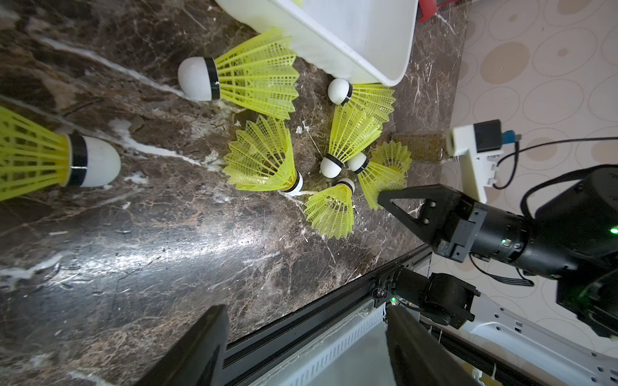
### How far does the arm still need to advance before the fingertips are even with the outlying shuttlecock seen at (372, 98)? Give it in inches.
about 8.7 in

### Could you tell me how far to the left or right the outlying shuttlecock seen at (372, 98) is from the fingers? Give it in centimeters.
8.1 cm to the right

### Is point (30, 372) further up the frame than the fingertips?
no

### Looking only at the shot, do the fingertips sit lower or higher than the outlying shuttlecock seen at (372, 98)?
lower

